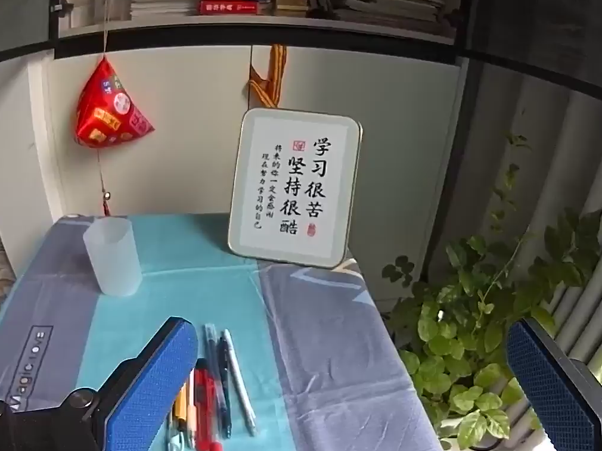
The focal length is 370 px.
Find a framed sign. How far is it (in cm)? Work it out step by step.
Location: (291, 205)
Edges: (283, 261), (304, 112)
Span in pixels = √((304 − 283)² + (261 − 112)²) = 150 px
Real span ≈ 24.2 cm
Distance from the camera = focal length × real span ÷ span in pixels = 370 × 24.2 ÷ 150 = 59.7 cm
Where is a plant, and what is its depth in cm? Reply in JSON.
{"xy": [450, 331], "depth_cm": 67.4}
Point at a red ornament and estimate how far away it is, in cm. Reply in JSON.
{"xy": [109, 118], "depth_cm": 61.6}
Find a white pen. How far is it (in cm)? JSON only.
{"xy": [228, 342], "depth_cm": 41.5}
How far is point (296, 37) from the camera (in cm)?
76.8
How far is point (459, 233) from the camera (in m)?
1.07
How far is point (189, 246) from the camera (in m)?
0.58
